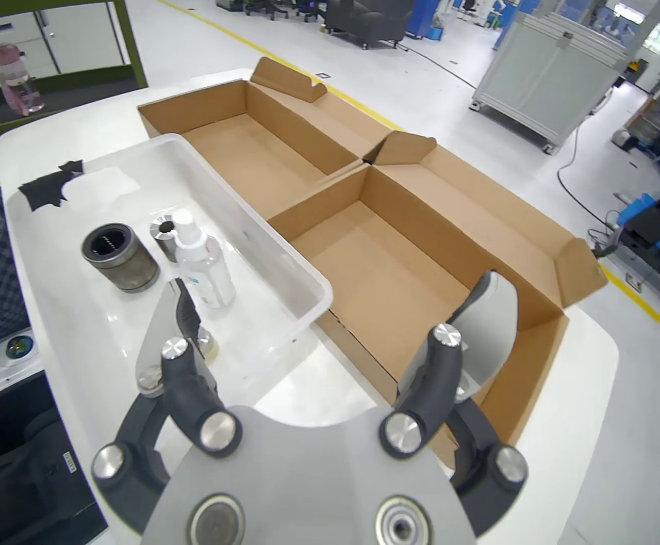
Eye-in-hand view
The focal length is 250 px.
Prompt: teleop here, will the black steel sleeve fit between the pads at 7cm open?
A) No
B) Yes
Response: B

Prompt: So how far away from us is the metal plug in this picture?
A) 16cm
B) 29cm
C) 9cm
Response: B

Prompt: Depth of the little knob from the viewer?
A) 25cm
B) 14cm
Response: A

Prompt: Quick one: depth of the small bottle?
A) 22cm
B) 3cm
C) 5cm
D) 11cm
Response: A

